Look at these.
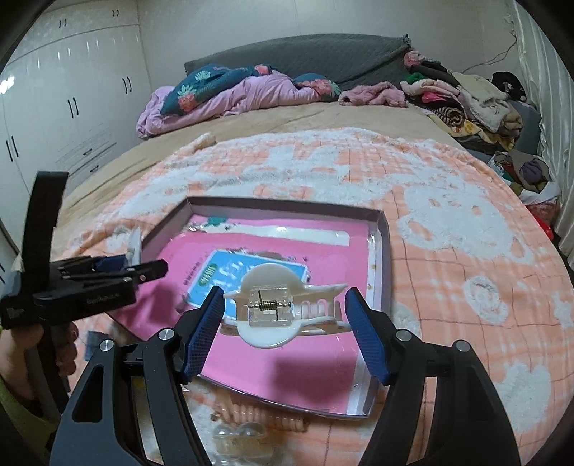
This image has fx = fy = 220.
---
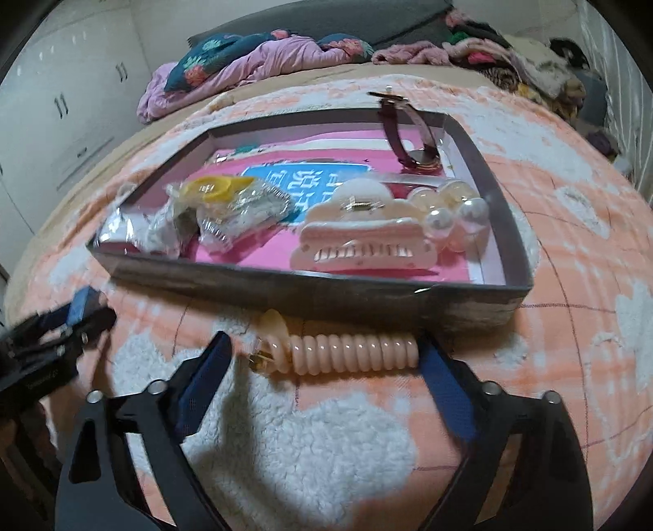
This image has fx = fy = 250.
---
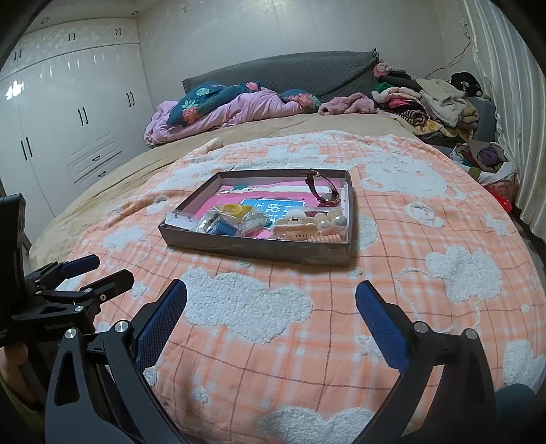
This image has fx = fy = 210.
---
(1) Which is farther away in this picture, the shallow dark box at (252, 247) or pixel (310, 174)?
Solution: Pixel (310, 174)
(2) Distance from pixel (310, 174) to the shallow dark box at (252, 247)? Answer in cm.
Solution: 15.1 centimeters
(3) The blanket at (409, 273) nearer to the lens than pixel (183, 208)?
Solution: Yes
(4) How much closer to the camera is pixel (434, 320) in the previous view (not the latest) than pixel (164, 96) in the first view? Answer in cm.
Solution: 116.0 centimeters
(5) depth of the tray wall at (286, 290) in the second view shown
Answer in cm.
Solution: 10.0 centimeters
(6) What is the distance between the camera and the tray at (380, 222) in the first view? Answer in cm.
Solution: 24.6 centimeters
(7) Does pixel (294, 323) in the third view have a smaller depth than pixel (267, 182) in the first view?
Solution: Yes
